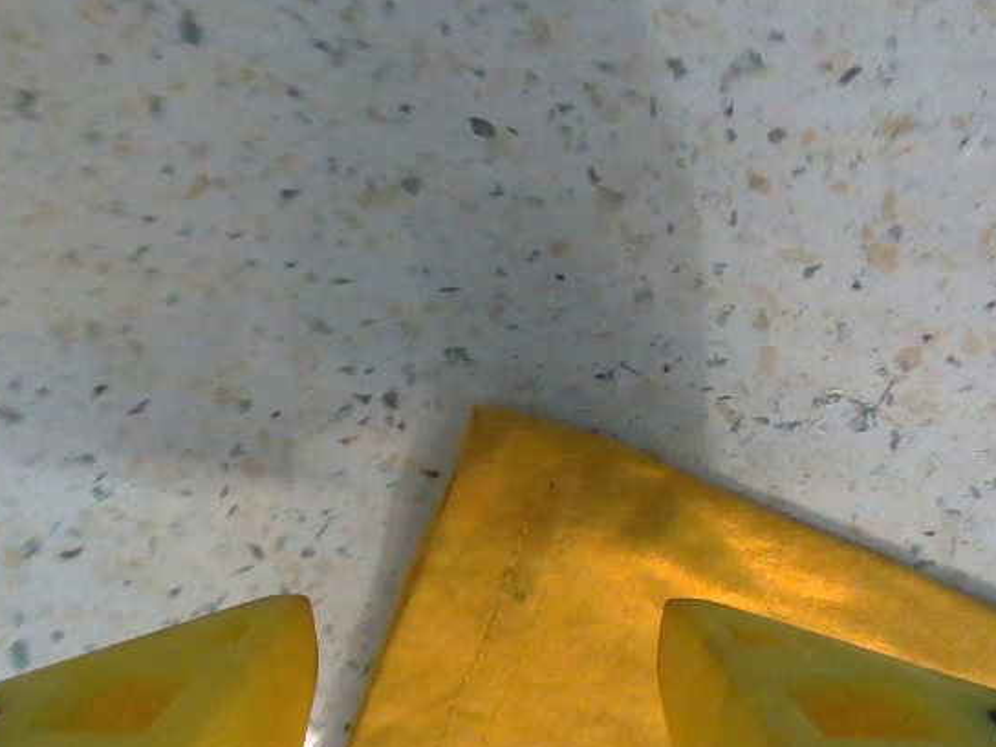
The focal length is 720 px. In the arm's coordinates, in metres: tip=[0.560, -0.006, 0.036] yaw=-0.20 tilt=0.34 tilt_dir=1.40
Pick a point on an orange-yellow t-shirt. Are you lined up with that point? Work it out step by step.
Orange-yellow t-shirt: at (619, 632)
Going straight down, the gripper lands at: (486, 575)
Offset right in the picture: about 0.021 m
Offset up in the picture: about -0.010 m
Picture right, in the arm's axes = (cos(yaw), sin(yaw)) = (cos(-0.20), sin(-0.20)) = (0.980, -0.199)
Picture up, in the arm's axes = (-sin(yaw), cos(yaw)) = (0.199, 0.980)
Move = offset right * picture right + offset up * picture up = 0.021 * (0.980, -0.199) + (-0.010) * (0.199, 0.980) = (0.019, -0.014) m
New position = tip + move = (0.560, -0.006) + (0.019, -0.014) = (0.579, -0.020) m
Distance to move = sqrt(0.019^2 + (-0.014)^2) = 0.024 m
Lined up (within 0.02 m)? 0.024 >= 0.02, so no
